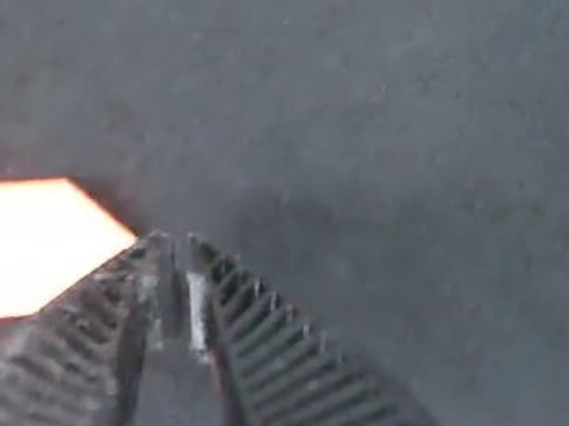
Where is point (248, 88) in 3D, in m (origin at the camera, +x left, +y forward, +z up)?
(0.007, 0.141, 0.025)

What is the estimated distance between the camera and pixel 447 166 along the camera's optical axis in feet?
0.51

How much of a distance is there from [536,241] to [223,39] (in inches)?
3.24

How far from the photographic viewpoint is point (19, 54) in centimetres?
13.0

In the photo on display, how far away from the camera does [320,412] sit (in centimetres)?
8.9

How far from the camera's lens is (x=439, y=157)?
153mm

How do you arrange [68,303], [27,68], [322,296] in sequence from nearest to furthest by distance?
[68,303], [27,68], [322,296]

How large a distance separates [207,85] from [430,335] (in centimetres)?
7.4

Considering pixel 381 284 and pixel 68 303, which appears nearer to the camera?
pixel 68 303

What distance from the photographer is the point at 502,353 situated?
0.17 meters

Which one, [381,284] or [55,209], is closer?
[55,209]

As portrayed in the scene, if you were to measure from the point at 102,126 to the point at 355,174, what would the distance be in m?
0.05

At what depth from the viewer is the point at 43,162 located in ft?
0.44

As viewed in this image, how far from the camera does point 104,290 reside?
109 mm

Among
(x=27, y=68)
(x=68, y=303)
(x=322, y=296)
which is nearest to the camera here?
(x=68, y=303)

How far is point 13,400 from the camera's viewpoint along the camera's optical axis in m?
0.09

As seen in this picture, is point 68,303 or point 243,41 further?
point 243,41

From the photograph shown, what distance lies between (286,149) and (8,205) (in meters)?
0.06

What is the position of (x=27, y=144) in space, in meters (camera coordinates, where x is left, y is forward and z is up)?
(0.050, 0.134, 0.013)

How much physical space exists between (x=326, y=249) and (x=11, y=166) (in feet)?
0.22

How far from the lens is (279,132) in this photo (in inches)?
5.69

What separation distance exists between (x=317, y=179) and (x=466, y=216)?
3.4 centimetres

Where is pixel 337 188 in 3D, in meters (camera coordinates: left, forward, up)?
(-0.011, 0.150, 0.005)
